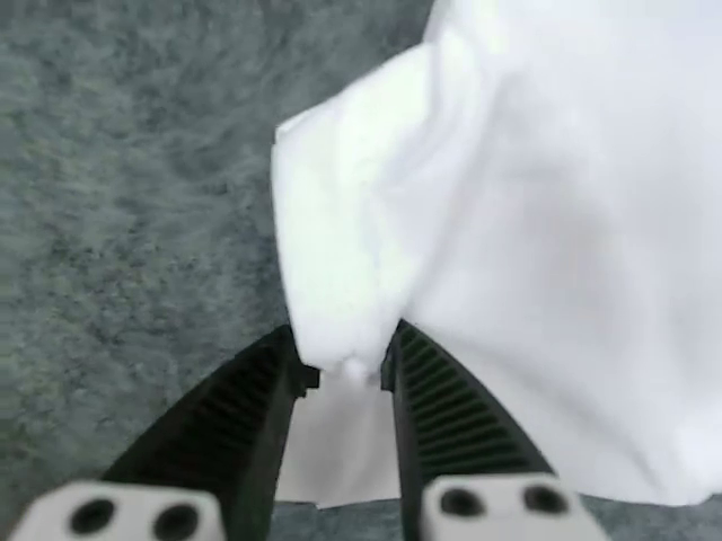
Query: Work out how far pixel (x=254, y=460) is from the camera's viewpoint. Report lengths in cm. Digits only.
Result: 8.8
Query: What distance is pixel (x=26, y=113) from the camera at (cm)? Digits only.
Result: 9.8
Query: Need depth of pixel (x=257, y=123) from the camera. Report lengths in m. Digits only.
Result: 0.102
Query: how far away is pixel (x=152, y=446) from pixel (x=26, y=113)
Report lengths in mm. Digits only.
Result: 67
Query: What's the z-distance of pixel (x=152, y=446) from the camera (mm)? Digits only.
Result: 87
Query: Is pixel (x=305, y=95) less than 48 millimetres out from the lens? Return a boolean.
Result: False
